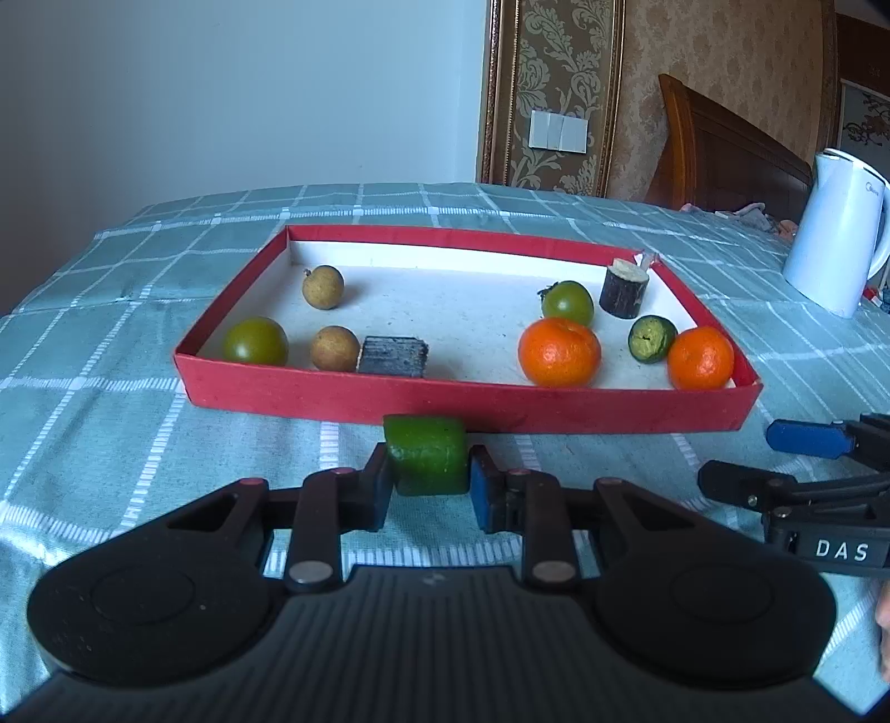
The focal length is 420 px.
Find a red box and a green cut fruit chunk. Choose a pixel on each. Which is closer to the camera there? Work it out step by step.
Red box: pixel (214, 382), depth ≈ 17.7 cm
Green cut fruit chunk: pixel (428, 447), depth ≈ 13.6 cm
Comparison: 13.6 < 17.7
Closer: green cut fruit chunk
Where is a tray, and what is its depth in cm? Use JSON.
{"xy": [461, 292], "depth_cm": 30.6}
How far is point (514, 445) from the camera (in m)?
0.188
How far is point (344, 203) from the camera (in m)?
0.511
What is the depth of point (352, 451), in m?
0.180
